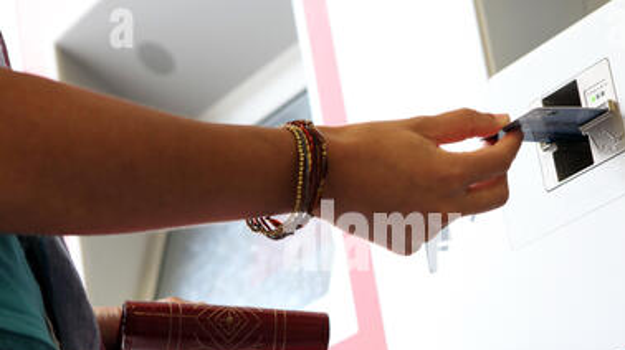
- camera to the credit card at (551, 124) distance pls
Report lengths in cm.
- 104.3 centimeters
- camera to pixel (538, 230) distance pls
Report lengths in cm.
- 112.7 centimeters
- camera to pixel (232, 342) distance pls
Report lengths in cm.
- 105.3 centimeters
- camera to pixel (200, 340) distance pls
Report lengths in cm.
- 103.6 centimeters
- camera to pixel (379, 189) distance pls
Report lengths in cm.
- 78.8 centimeters
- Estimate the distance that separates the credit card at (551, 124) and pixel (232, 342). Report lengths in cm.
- 24.4 centimeters
